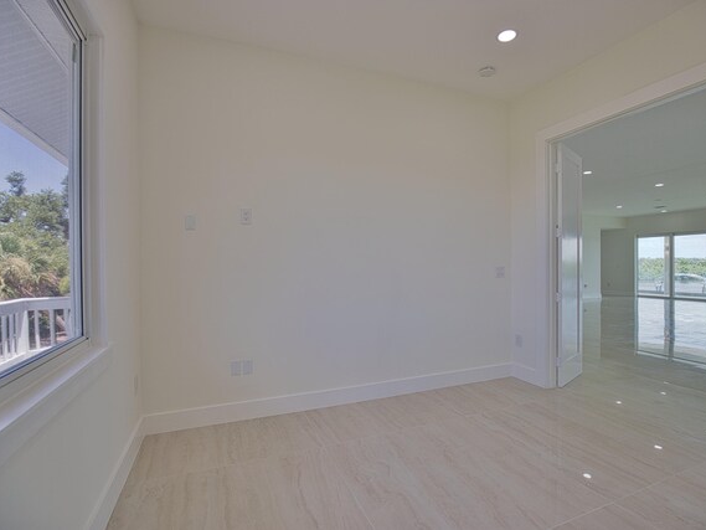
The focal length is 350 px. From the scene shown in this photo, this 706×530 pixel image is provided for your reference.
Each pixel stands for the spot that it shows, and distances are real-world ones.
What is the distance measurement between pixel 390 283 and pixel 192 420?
189 centimetres

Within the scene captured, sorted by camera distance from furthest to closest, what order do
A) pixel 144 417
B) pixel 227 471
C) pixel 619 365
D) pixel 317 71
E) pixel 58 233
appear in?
pixel 619 365
pixel 317 71
pixel 144 417
pixel 227 471
pixel 58 233

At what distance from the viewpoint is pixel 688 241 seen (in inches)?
432

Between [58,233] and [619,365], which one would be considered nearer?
[58,233]

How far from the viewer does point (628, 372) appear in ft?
12.1

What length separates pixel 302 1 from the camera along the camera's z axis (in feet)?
7.53

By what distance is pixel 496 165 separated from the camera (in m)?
3.67

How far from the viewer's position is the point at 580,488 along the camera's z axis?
182cm

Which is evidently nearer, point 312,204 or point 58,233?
point 58,233

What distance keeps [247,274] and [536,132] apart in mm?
3054

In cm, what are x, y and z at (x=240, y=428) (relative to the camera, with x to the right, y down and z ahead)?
(-82, 120, 258)

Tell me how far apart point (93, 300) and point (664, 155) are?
24.0 ft

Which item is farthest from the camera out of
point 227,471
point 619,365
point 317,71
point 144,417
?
point 619,365

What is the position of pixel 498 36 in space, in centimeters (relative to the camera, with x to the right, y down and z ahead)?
(111, -173, 260)

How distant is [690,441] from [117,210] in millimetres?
3872

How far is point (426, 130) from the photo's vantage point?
3.34 m

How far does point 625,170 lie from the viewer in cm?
612

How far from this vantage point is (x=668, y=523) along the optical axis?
5.10 ft

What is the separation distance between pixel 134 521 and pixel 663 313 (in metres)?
10.8

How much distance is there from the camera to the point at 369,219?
3.11 metres

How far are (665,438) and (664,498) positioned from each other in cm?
79

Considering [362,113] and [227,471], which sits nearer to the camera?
[227,471]

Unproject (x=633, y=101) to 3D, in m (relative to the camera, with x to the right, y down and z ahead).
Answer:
(2.11, -1.23, 2.54)
